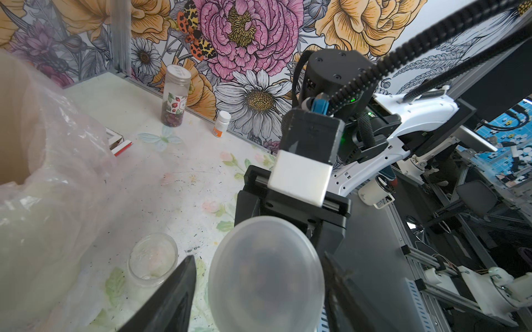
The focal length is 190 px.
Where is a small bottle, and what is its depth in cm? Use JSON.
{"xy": [222, 124], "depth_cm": 63.8}
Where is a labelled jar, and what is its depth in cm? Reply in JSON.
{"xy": [175, 100], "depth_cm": 54.5}
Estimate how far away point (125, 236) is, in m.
0.368
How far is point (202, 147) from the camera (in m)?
0.609
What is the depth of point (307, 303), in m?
0.082
